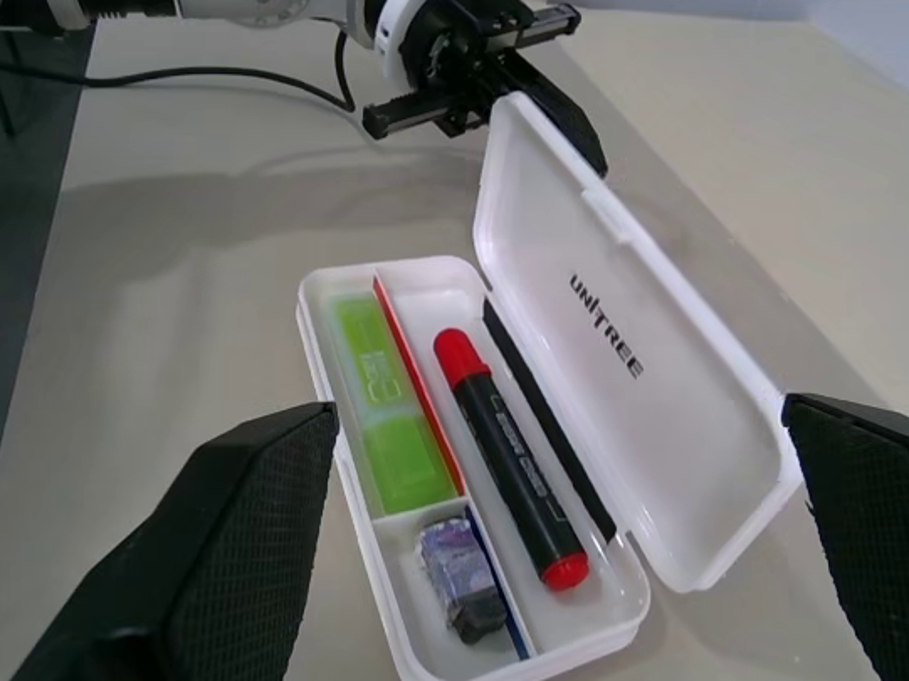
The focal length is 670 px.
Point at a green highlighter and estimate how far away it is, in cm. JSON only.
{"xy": [409, 469], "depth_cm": 25.6}
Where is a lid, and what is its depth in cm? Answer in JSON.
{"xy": [666, 411], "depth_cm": 23.6}
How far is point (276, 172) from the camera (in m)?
0.384
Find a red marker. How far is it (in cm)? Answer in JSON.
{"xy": [550, 542], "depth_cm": 23.5}
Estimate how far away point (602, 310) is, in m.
0.260
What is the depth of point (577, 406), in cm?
28.7
